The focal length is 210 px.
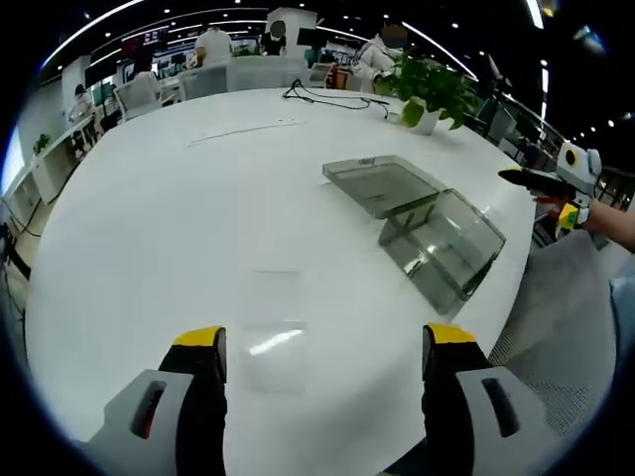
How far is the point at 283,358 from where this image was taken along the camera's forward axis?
0.137 meters

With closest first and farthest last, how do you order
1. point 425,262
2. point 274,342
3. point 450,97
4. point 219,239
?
1. point 274,342
2. point 425,262
3. point 219,239
4. point 450,97

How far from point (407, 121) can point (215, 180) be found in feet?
1.959

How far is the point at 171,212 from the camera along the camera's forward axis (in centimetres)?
21.4

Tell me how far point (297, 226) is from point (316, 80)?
2889mm

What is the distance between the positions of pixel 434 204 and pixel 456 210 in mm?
49

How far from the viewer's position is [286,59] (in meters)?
0.824

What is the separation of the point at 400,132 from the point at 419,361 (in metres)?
0.619

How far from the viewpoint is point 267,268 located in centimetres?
18.9

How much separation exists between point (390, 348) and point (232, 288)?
146 mm

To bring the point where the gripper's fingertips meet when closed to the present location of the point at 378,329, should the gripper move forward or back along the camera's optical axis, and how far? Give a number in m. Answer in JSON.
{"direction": "forward", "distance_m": 0.048}

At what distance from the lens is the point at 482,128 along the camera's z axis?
1.351 metres

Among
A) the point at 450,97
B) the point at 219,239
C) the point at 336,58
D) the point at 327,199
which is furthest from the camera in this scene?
the point at 336,58

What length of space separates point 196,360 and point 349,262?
165 millimetres

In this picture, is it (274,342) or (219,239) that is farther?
(219,239)

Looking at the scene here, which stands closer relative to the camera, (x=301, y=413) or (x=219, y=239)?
(x=301, y=413)

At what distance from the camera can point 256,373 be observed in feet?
0.410

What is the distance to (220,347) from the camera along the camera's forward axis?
0.082m

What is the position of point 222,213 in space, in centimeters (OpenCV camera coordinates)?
(-11.7, -2.7, 22.5)

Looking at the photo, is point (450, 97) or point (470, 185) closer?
point (470, 185)

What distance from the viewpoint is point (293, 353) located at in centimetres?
14.1

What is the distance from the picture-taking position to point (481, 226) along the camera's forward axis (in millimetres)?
238

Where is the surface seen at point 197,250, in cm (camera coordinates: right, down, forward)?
(-12.8, 1.4, 18.7)

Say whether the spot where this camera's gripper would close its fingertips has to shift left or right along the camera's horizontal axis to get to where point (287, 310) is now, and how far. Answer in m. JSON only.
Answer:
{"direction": "left", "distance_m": 0.033}

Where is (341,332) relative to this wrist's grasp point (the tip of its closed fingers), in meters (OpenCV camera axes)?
(0.012, 0.020, 0.043)

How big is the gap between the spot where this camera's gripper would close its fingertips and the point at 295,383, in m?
0.055

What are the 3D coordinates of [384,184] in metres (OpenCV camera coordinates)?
(0.084, -0.070, 0.270)
